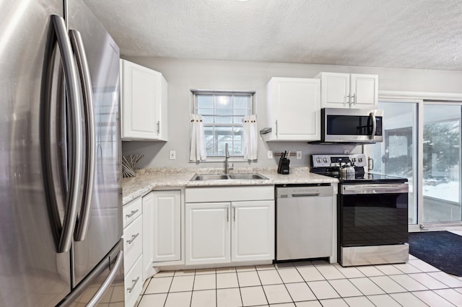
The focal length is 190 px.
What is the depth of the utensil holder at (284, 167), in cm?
245.5
